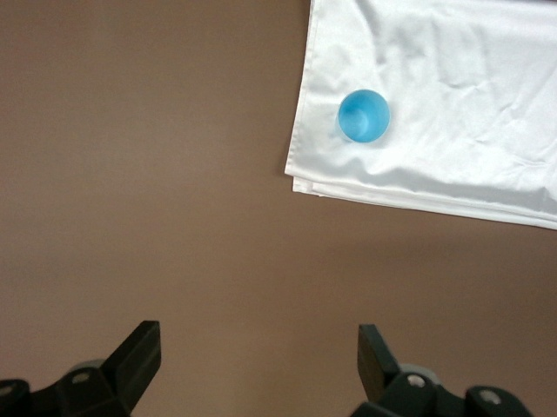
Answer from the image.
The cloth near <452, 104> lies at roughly 0.55 meters from the camera.
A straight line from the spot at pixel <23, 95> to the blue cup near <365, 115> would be 0.57 meters long.
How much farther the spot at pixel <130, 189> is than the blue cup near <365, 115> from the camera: 0.11 meters.
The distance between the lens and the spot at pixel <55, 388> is 0.10 meters.
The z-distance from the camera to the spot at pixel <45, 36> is 0.56 meters.
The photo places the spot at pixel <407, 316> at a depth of 0.60 meters.
